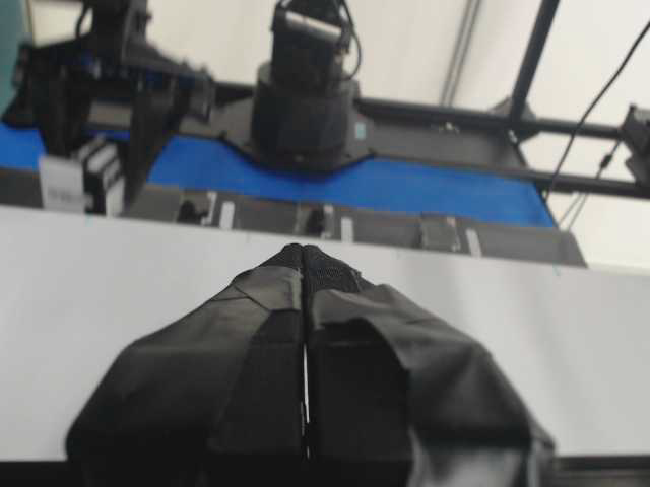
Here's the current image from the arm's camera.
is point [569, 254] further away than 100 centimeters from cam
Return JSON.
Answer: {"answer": false}
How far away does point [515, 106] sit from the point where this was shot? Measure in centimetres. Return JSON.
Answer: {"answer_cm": 99.4}
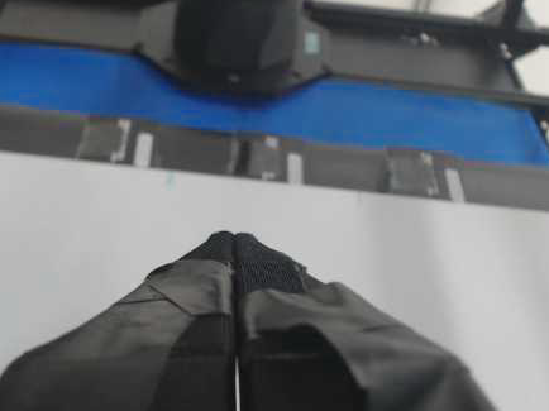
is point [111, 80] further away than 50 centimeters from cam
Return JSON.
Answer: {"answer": true}
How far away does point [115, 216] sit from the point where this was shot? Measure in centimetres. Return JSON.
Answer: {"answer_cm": 39.6}
